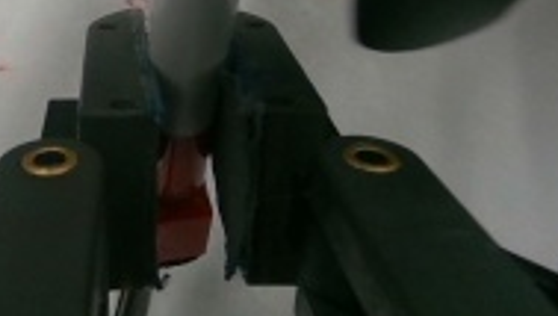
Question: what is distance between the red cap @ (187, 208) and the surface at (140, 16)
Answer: It comes to 3.4 centimetres.

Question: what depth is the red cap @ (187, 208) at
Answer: About 10.9 centimetres from the camera.

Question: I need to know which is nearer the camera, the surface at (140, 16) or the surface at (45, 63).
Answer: The closer one is the surface at (140, 16).

